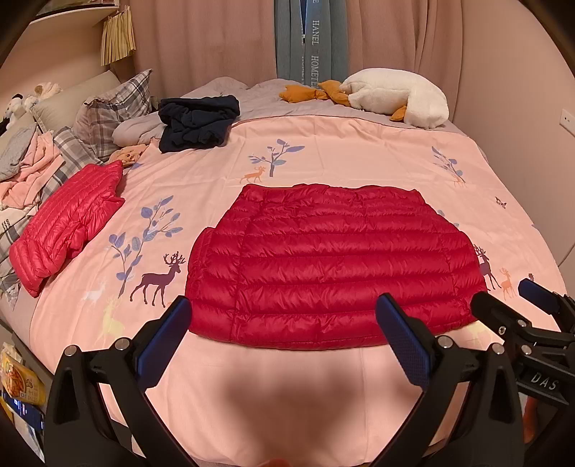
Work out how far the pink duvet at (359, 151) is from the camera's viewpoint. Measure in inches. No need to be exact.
25 in
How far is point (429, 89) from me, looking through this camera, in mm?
618 mm
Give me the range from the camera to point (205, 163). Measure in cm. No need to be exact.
61 cm
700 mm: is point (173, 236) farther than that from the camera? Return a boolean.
False
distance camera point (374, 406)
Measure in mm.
186 mm
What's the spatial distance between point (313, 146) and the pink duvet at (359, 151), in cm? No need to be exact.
14 cm
